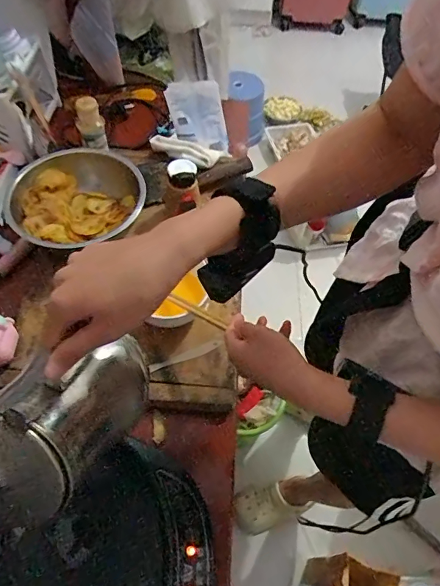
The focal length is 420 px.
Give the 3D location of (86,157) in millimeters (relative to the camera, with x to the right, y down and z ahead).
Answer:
(-234, -236, 730)

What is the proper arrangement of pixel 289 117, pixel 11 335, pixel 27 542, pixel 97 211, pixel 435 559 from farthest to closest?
pixel 289 117 → pixel 435 559 → pixel 97 211 → pixel 11 335 → pixel 27 542

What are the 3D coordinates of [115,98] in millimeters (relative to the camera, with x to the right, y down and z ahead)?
(-244, -448, 974)

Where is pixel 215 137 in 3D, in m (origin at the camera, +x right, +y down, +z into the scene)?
(-0.012, -0.312, 0.856)

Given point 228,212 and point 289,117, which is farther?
point 289,117

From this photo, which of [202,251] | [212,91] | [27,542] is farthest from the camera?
[212,91]

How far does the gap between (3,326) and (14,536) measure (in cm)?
25.6

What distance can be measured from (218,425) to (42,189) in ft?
1.572

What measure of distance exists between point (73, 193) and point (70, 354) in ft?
1.664

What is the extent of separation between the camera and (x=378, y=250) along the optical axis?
19.36 inches

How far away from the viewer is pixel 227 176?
80.1 cm

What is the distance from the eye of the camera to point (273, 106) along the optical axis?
2232 mm

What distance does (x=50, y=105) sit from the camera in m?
0.938

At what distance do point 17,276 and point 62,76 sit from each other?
56.8cm

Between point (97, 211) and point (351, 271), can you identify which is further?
point (97, 211)

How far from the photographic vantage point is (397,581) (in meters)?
0.892

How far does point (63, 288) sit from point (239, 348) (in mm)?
206

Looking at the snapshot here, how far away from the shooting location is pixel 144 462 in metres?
0.540

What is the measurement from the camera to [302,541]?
44.95 inches

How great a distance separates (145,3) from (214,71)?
407mm

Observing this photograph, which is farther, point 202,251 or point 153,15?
point 153,15

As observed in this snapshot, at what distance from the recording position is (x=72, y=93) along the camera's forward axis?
101.5cm

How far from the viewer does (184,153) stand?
813 mm
